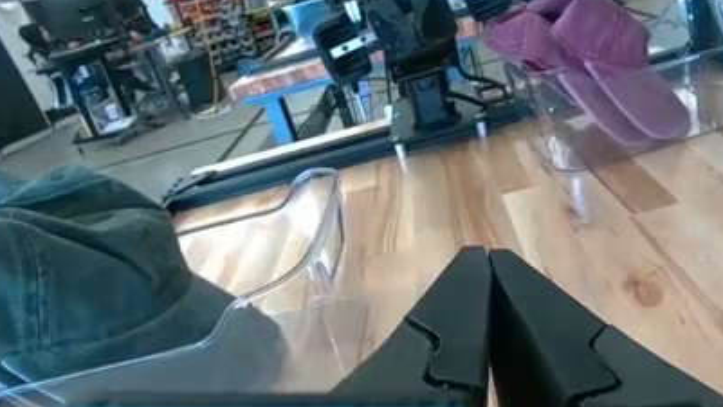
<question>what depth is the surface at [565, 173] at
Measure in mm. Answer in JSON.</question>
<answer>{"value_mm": 536}</answer>
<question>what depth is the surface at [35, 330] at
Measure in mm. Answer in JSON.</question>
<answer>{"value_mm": 346}</answer>
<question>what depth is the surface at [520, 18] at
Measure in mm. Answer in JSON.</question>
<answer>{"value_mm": 520}</answer>
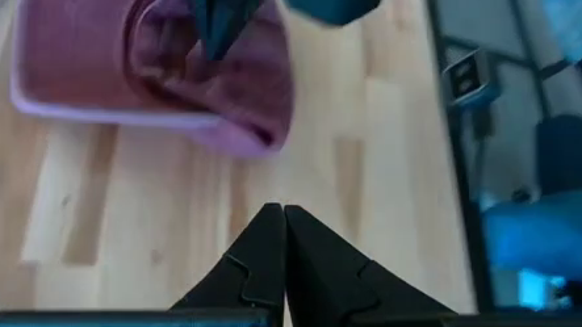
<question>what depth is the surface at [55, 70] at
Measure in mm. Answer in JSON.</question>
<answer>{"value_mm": 285}</answer>
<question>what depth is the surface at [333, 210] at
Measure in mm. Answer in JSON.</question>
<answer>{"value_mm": 367}</answer>
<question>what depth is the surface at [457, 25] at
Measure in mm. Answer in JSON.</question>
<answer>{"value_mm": 2146}</answer>
